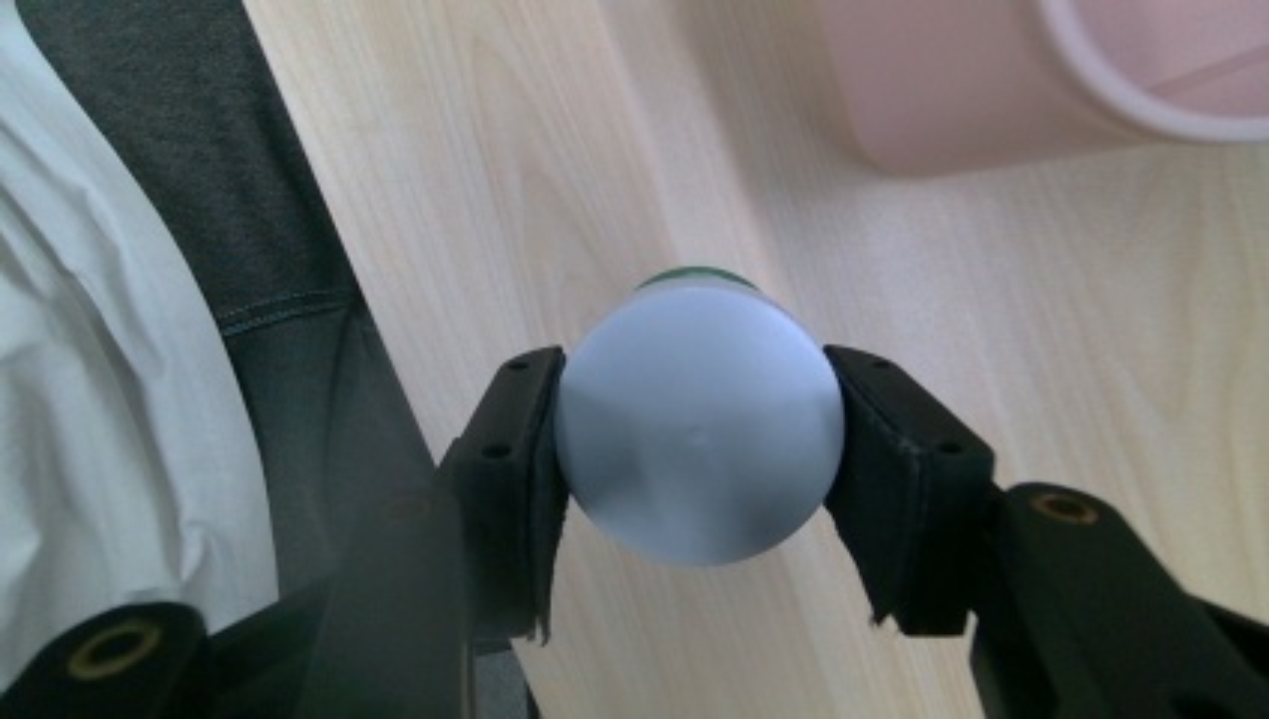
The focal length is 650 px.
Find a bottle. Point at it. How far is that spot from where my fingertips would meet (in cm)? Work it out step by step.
Where the fingertips would meet: at (685, 397), depth ~ 11.2 cm
Bottle: at (695, 423), depth ~ 8.7 cm
Ahead = object depth - fingertip depth = 8.7 - 11.2 = -2.5 cm
Right of the fingertips ~ -0.1 cm
Down from the fingertips ~ 0.2 cm
Total distance = sqrt(ahead**2 + right**2 + down**2) = sqrt((-2.5)**2 + (-0.1)**2 + 0.2**2) = 2.5 cm
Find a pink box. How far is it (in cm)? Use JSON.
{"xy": [959, 91], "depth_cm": 11.1}
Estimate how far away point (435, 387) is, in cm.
23.2
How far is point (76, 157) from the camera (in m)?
0.280
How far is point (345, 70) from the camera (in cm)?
21.4
